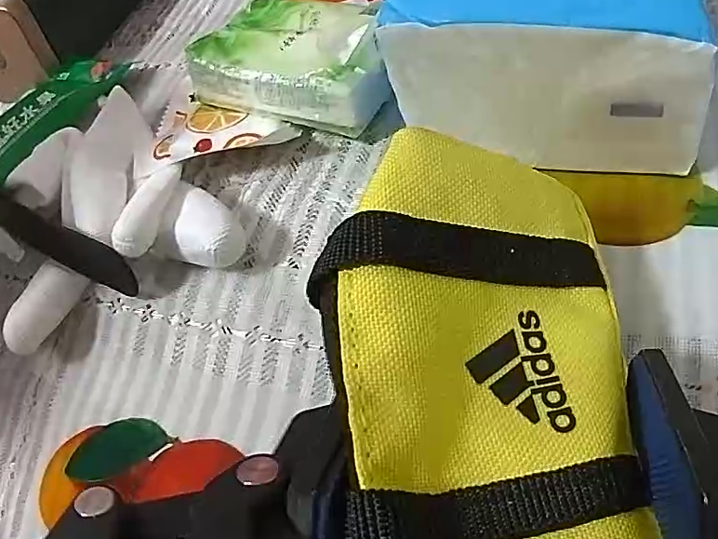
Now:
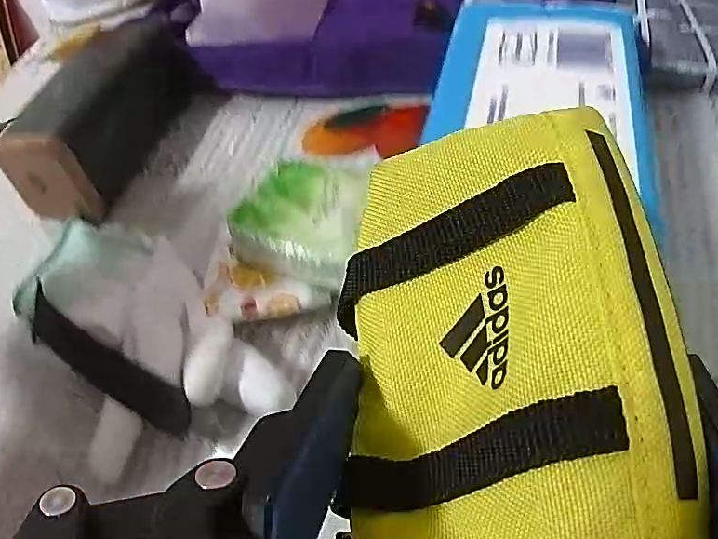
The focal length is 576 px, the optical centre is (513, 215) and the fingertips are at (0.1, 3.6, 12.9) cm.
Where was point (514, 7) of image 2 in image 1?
out of view
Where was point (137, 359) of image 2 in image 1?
[74, 224]
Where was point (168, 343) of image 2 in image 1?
[110, 201]
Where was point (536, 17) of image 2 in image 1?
out of view
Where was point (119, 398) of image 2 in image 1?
[62, 265]
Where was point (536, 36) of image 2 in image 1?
out of view
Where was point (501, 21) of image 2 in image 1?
out of view
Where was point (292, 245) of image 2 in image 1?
[258, 73]
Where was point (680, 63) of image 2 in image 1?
out of view
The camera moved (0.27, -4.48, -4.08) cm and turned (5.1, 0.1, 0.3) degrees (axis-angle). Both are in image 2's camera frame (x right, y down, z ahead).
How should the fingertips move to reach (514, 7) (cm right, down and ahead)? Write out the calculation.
Match in image 1: out of view, so can't triangulate
Estimated depth ≈ 27.1 cm
Right of the camera ≈ 0.1 cm
Down from the camera ≈ -10.2 cm
Offset = (right, down, depth) - fingertips = (0.1, -10.2, 27.1) - (0.1, 3.6, 12.9) = (0.0, -13.8, 14.2) cm
Between the fingers? no
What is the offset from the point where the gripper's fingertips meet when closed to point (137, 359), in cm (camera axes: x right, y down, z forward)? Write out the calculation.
Match in image 1: (74, 224)
Lens distortion: too large to triangulate
Estimated depth ≈ 19.2 cm
Right of the camera ≈ -15.3 cm
Down from the camera ≈ 5.9 cm
Offset = (right, down, depth) - fingertips = (-15.3, 5.9, 19.2) - (0.1, 3.6, 12.9) = (-15.4, 2.3, 6.3) cm
Between the fingers? no
